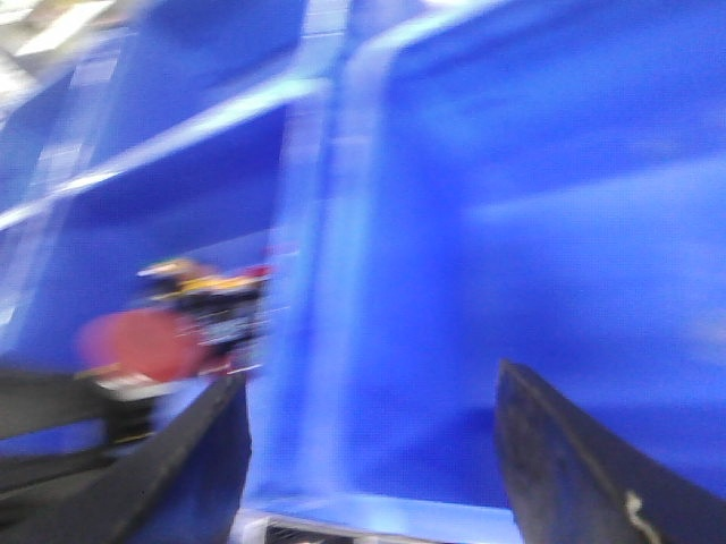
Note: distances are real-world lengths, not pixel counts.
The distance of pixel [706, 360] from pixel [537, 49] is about 23 centimetres.
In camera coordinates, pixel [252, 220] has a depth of 65 centimetres.
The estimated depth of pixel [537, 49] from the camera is 38 centimetres.
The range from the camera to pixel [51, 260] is 65 centimetres.
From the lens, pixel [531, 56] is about 39 centimetres away.
